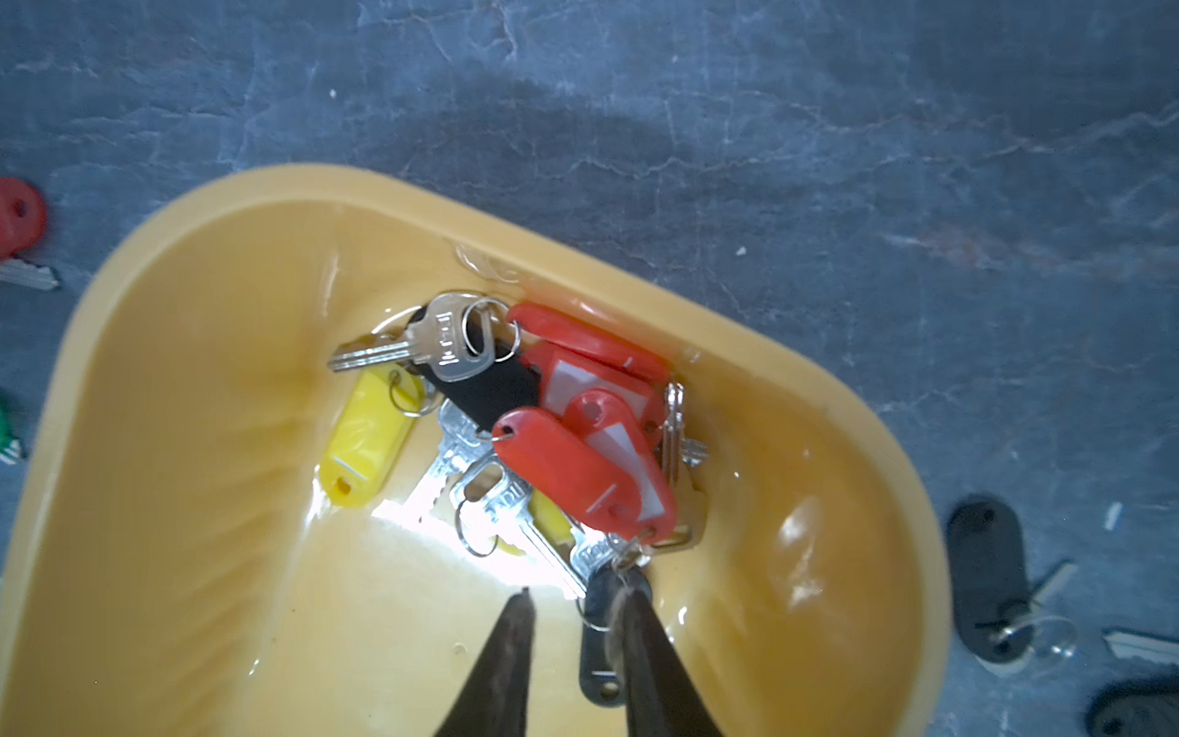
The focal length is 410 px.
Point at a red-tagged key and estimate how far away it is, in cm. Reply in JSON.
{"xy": [599, 418], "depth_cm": 12.0}
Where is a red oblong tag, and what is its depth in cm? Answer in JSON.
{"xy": [542, 451], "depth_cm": 11.8}
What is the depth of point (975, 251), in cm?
12.8
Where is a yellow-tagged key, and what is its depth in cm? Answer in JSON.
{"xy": [370, 431], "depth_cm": 13.2}
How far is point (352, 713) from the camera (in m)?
0.147
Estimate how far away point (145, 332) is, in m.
0.078
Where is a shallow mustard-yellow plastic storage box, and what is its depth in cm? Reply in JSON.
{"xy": [215, 605], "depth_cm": 12.3}
